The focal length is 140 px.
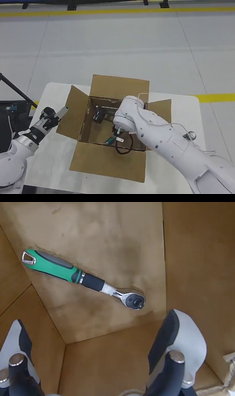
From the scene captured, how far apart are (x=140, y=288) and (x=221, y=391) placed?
0.174m

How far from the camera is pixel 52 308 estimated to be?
0.817 feet

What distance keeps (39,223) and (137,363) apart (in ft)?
0.839

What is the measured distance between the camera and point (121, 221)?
0.680 feet

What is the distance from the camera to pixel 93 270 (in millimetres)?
232

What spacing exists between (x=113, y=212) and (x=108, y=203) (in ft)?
0.044

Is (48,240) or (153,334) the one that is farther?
(153,334)

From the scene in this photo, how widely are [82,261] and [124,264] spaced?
6.7 centimetres

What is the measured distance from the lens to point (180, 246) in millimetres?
201

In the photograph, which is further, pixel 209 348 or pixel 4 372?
pixel 209 348

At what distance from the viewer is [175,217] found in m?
0.195

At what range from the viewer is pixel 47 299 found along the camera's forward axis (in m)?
0.239

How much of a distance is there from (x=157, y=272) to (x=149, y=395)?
21.4 cm

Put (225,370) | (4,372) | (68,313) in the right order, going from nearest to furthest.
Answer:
(4,372), (225,370), (68,313)

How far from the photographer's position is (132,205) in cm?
20.0

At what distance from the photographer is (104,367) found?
23.7 centimetres

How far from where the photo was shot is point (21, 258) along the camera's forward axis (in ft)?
0.659

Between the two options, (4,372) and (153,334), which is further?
(153,334)

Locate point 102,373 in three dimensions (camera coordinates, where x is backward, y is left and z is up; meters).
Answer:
(-0.228, 0.026, -0.125)

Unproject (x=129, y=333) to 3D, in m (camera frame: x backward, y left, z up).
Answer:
(-0.289, -0.021, -0.072)

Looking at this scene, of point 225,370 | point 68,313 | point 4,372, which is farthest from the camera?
point 68,313

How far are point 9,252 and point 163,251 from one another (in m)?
0.229

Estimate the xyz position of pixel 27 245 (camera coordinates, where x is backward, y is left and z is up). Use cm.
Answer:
(-19.5, 13.3, 7.7)
